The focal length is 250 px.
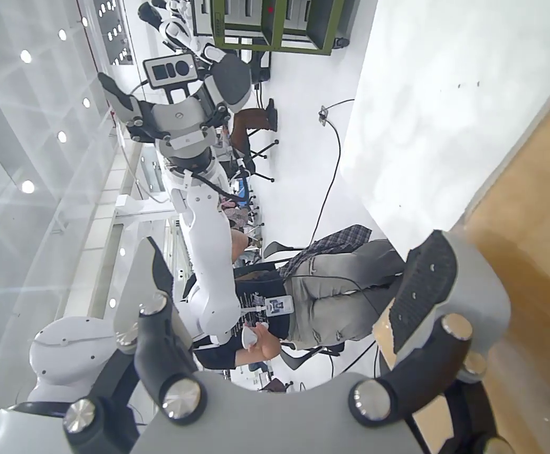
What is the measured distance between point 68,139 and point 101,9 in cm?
278.9

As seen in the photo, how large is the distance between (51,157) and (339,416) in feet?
20.34

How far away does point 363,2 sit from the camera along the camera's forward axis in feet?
4.17

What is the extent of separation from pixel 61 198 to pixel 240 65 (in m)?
5.86

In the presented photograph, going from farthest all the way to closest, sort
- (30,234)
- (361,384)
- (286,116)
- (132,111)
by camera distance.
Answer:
(30,234), (286,116), (132,111), (361,384)

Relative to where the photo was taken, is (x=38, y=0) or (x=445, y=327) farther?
(x=38, y=0)

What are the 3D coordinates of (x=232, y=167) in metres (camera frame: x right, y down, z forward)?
(-0.533, -0.721, 3.114)

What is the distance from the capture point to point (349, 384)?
0.06 m

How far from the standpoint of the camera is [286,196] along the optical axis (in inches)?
115.75

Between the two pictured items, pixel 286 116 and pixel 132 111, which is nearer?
pixel 132 111

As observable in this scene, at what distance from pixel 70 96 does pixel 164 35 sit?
3.90 meters

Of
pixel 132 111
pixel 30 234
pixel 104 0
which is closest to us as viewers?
pixel 132 111

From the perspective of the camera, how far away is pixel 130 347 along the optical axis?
7.9 cm

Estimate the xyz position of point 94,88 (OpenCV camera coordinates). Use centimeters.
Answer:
(-408.3, -309.8, 562.6)

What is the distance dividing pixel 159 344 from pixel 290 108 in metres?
2.82

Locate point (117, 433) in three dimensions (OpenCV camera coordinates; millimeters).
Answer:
(-41, 53, 63)

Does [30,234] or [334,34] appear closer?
[334,34]

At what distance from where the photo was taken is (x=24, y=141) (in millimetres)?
4040

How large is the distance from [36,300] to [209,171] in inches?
195.36

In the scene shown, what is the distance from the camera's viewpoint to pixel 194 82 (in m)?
0.36

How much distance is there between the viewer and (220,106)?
0.28 m

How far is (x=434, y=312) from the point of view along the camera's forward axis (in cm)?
7.0

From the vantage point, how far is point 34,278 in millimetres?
3797
